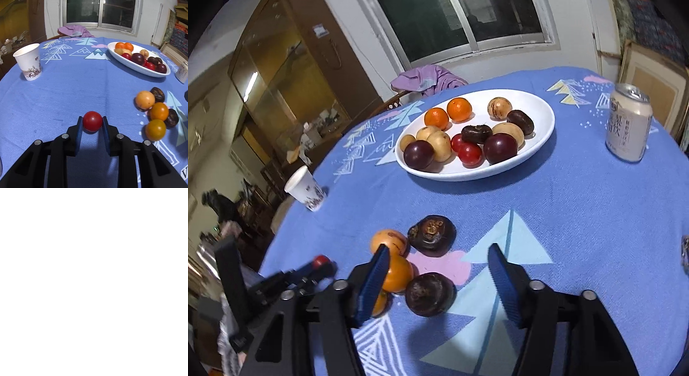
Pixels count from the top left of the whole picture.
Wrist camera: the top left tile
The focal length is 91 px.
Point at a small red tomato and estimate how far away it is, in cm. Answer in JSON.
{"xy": [92, 121], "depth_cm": 10.9}
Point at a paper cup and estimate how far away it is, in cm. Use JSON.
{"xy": [29, 61], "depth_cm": 16.0}
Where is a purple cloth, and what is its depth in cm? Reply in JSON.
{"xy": [74, 30], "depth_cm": 81.5}
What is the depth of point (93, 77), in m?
0.21
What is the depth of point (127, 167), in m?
0.04
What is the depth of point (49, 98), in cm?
16.5
